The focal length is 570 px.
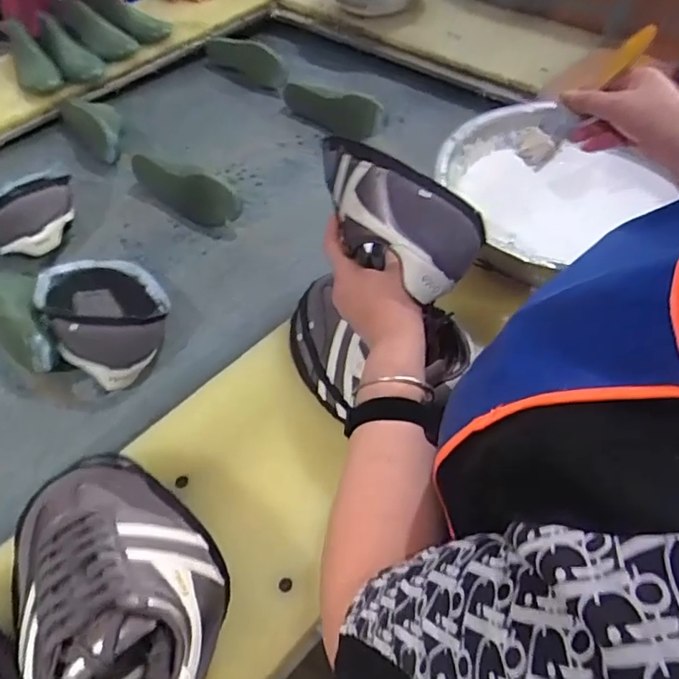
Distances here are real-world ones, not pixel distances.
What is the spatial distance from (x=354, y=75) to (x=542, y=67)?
384 mm

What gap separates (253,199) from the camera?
0.961 m

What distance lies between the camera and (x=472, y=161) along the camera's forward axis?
0.783 m

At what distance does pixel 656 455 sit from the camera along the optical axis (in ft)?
0.585

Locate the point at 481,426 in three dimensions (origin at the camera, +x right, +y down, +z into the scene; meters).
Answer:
(0.069, 0.043, 0.280)

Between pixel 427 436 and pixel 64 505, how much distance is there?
0.998 feet

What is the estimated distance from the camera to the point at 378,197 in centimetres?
48.7

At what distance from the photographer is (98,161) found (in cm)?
104.4

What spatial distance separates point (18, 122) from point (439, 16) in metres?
0.878

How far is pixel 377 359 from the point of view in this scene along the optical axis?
0.468m

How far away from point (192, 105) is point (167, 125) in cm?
9.3

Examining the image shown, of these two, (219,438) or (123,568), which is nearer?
(123,568)

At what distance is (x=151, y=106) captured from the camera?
1176mm

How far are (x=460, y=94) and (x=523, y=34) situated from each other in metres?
0.163

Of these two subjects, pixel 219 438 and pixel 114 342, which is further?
pixel 114 342

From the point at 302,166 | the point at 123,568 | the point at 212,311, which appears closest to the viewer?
the point at 123,568

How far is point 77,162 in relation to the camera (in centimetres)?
105.2

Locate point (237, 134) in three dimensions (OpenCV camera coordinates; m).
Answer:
(-0.203, -0.406, 1.132)

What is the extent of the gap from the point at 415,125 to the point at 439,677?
1.057 m

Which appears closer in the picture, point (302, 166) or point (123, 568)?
point (123, 568)

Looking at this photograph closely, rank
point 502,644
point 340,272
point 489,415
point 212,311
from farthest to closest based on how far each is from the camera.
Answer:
point 212,311, point 340,272, point 489,415, point 502,644

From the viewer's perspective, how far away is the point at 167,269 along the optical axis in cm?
85.3

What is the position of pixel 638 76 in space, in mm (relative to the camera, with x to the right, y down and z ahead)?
(284, -250, 541)
